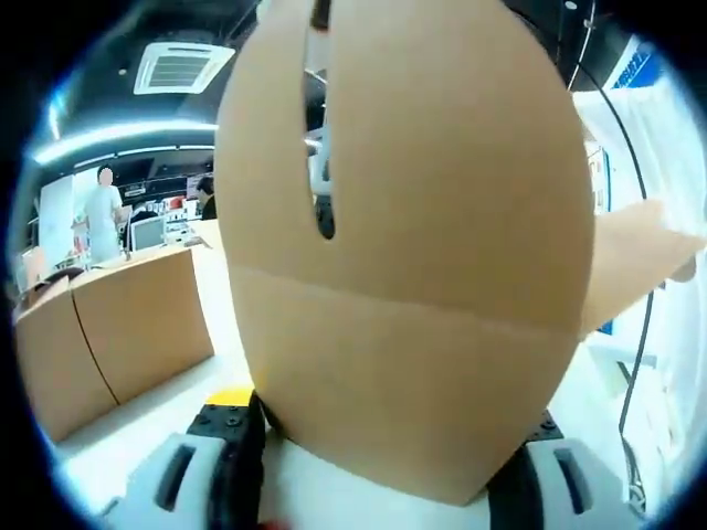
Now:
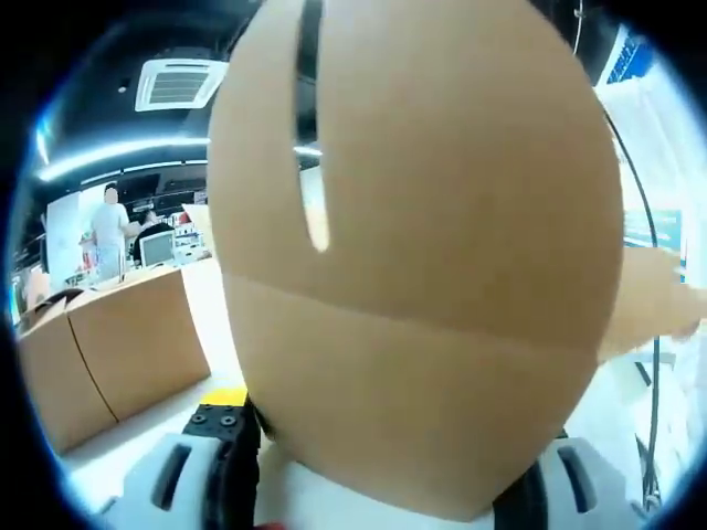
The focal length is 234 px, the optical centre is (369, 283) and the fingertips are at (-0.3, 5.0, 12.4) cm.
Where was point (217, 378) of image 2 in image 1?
[220, 356]
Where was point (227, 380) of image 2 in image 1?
[229, 357]
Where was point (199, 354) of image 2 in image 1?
[203, 334]
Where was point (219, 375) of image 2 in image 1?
[222, 354]
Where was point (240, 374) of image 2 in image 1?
[245, 365]
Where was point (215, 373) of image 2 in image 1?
[219, 352]
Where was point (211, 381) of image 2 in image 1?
[215, 360]
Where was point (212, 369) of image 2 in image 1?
[216, 349]
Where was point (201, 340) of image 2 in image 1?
[206, 319]
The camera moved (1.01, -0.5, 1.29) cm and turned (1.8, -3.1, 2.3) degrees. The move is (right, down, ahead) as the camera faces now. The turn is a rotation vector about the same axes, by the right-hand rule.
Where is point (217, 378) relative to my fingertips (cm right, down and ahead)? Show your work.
Same point in image 1: (220, 356)
Lens distortion: too large to triangulate
Depth ≈ 13.5 cm
Right of the camera ≈ -11.3 cm
Down from the camera ≈ 7.0 cm
From the fingertips = (right, down, depth) − fingertips = (-11.3, 7.0, 13.5) − (-0.3, 5.0, 12.4) = (-11.0, 2.0, 1.1) cm
Between the fingers? no
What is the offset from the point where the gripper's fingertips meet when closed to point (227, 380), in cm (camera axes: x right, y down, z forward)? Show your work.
Same point in image 1: (229, 357)
Lens distortion: too large to triangulate
Depth ≈ 13.5 cm
Right of the camera ≈ -10.3 cm
Down from the camera ≈ 7.0 cm
From the fingertips = (right, down, depth) − fingertips = (-10.3, 7.0, 13.5) − (-0.3, 5.0, 12.4) = (-10.0, 2.0, 1.1) cm
Between the fingers? no
